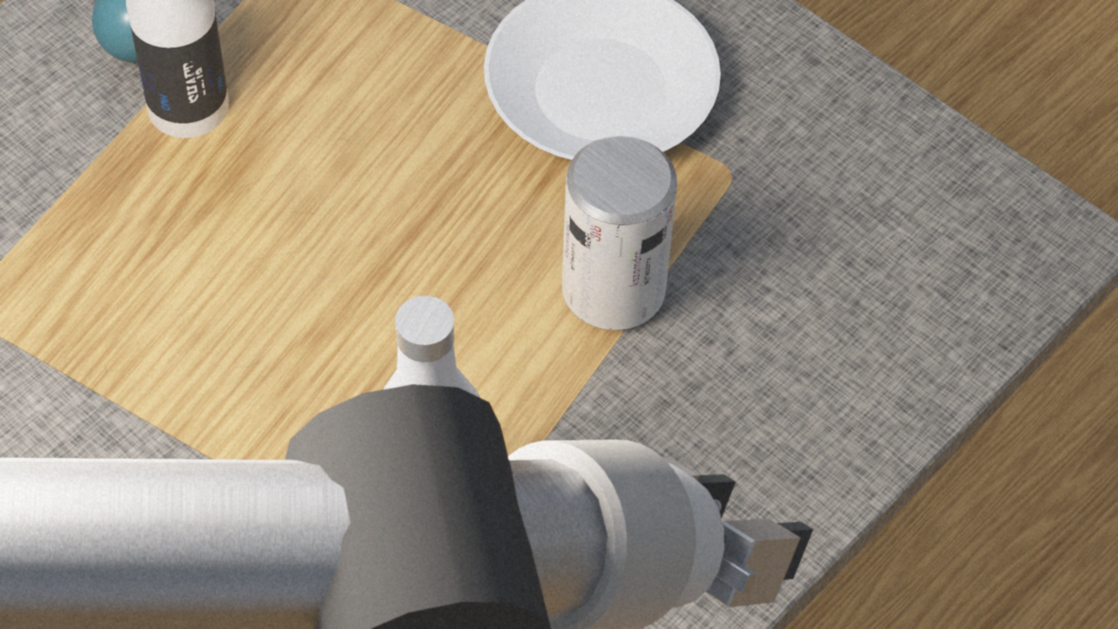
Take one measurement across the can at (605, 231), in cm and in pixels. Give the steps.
Physical span ≈ 6.4 cm
Edges: (564, 229), (671, 236)
Span in the image = √((671 - 564)² + (236 - 229)²) = 107 px
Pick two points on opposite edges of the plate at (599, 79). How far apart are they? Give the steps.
Physical span ≈ 15.6 cm
Edges: (485, 79), (719, 79)
Span in the image = 719 - 485 = 234 px
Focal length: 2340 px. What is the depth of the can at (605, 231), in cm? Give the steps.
Distance = focal length · physical span / span in the image = 2340 · 6.4 / 107 = 140.0 cm
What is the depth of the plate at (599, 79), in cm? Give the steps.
Distance = focal length · physical span / span in the image = 2340 · 15.6 / 234 = 156.0 cm
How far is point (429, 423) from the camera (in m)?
0.804
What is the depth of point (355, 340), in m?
1.464
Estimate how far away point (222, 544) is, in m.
0.780
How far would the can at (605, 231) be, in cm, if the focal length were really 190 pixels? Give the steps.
Distance = focal length · physical span / span in the image = 190 · 6.4 / 107 = 11.4 cm
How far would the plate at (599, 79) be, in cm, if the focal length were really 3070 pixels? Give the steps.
Distance = focal length · physical span / span in the image = 3070 · 15.6 / 234 = 204.7 cm
